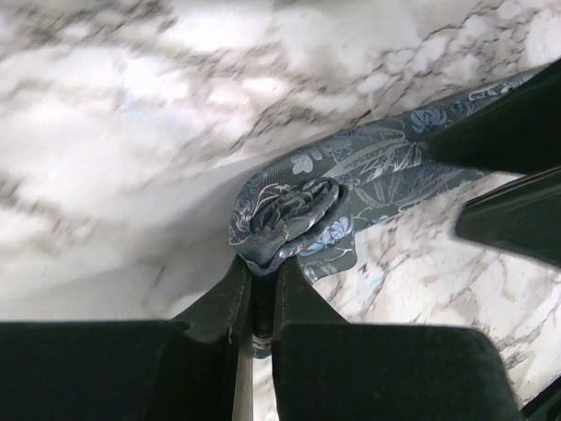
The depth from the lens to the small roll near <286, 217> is 144 mm.
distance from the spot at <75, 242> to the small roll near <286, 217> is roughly 84 mm
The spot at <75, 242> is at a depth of 144 mm.
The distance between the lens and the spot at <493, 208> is 124 mm.
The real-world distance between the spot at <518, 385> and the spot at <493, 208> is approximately 311 mm.
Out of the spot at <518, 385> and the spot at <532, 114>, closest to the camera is the spot at <532, 114>.
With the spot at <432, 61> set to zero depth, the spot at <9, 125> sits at -92 mm.
